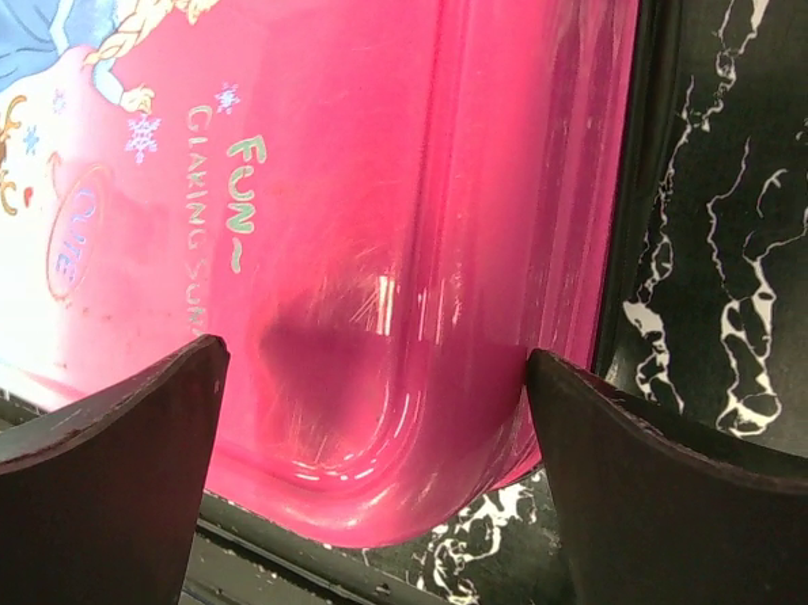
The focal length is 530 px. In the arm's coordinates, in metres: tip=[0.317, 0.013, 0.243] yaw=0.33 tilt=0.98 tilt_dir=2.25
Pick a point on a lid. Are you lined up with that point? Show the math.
Lid: pixel (338, 168)
Spot straight below the gripper: (372, 362)
Error right in the picture ≈ -0.005 m
Error up in the picture ≈ 0.053 m
Picture right, in the arm's axes = (cos(yaw), sin(yaw)) = (cos(0.33), sin(0.33)) = (0.946, 0.324)
Picture up, in the arm's axes = (-sin(yaw), cos(yaw)) = (-0.324, 0.946)
Move = error right × picture right + error up × picture up = -0.005 × (0.946, 0.324) + 0.053 × (-0.324, 0.946) = (-0.022, 0.049) m
New position = tip + move = (0.317, 0.013) + (-0.022, 0.049) = (0.295, 0.062) m
Length of the move = √((-0.022)² + 0.049²) = 0.054 m
Lined up (within 0.02 m)? 0.054 ≥ 0.02, so no
